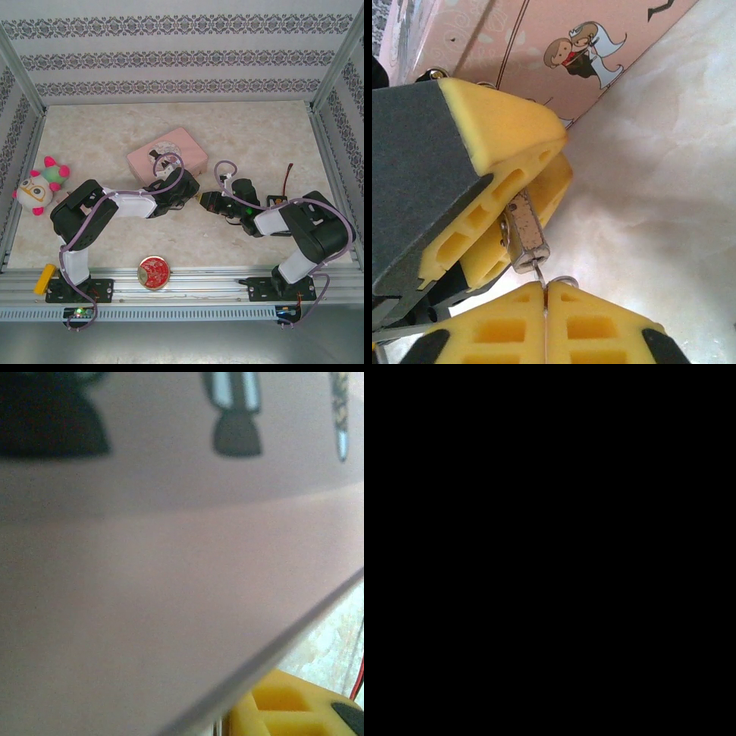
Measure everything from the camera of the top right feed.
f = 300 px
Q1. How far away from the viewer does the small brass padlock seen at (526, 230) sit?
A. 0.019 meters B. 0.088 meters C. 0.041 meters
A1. B.

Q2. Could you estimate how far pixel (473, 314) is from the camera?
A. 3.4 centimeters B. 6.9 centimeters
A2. B.

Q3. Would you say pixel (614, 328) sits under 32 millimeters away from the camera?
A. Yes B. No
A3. B.

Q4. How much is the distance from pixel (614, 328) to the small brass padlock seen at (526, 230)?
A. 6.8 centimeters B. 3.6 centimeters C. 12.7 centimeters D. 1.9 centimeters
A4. B.

